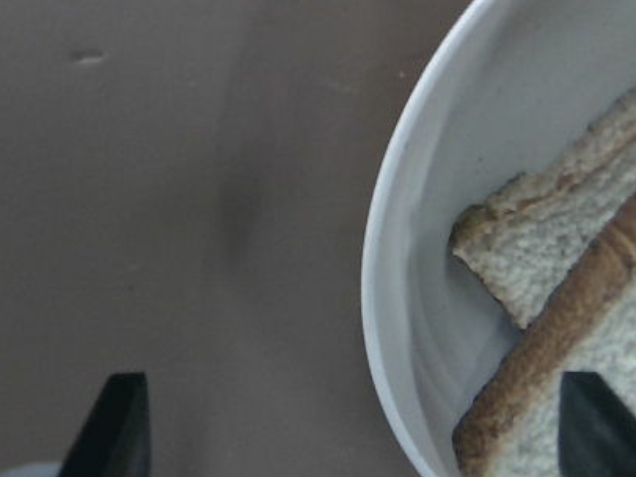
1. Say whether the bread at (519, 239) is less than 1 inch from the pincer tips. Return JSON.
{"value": false}
